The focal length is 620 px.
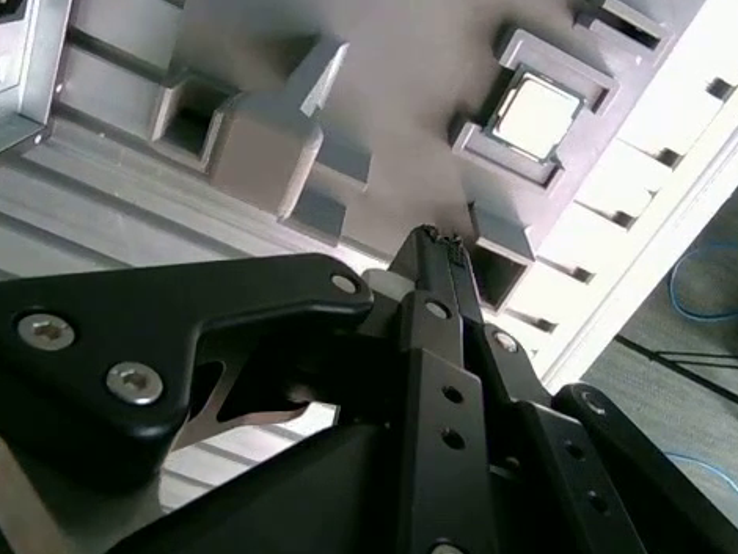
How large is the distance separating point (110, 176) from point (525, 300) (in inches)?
9.86

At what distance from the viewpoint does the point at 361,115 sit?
0.320 m

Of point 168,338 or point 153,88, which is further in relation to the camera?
point 153,88

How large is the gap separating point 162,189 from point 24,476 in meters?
0.303

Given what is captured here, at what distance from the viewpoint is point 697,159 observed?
327mm

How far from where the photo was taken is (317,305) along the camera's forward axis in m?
0.105

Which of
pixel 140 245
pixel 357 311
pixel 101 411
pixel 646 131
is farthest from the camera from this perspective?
pixel 140 245

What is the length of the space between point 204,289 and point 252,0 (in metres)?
0.243

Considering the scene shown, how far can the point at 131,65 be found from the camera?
322mm

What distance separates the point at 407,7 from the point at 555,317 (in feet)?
0.651

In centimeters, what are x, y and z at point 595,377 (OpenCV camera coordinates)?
(53.4, 23.7, 143.8)

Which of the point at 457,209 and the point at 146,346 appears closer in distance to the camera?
the point at 146,346

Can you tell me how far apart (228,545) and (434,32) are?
28.1 cm

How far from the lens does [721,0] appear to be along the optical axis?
29.1cm

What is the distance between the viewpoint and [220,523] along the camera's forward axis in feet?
0.209

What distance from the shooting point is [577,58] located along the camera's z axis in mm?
299

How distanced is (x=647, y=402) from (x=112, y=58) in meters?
1.453

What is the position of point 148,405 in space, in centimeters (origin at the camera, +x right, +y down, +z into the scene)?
(-2.5, 1.5, 7.1)

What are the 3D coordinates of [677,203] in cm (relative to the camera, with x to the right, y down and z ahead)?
(17.1, -4.1, 34.0)

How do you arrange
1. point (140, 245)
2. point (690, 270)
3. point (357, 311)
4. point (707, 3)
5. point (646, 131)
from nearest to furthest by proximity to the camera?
point (357, 311) → point (707, 3) → point (646, 131) → point (140, 245) → point (690, 270)

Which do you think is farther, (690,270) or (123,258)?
(690,270)

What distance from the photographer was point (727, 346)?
1383mm

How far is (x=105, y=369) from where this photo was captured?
0.073m
